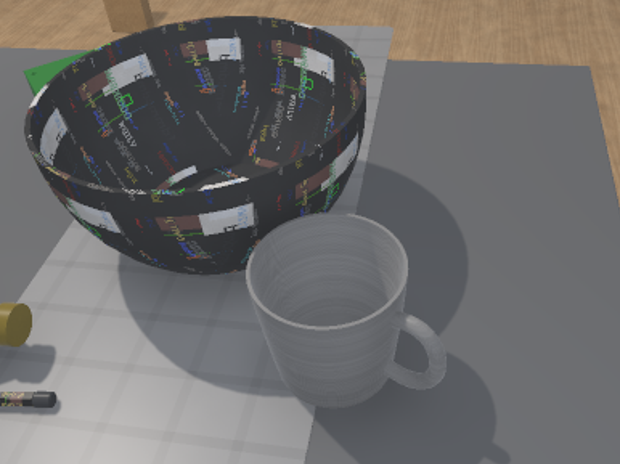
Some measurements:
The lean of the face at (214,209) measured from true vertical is 3°.
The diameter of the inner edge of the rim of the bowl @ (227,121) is 24.3 centimetres.
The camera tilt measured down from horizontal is 42°.
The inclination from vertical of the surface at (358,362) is 6°.
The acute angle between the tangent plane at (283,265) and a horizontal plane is 85°.
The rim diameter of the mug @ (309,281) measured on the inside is 9.3 centimetres.
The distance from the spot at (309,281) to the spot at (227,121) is 22.7 centimetres.
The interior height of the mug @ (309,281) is 8.8 centimetres.
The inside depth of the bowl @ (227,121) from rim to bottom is 12.4 centimetres.
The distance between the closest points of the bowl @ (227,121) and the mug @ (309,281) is 0.8 centimetres.
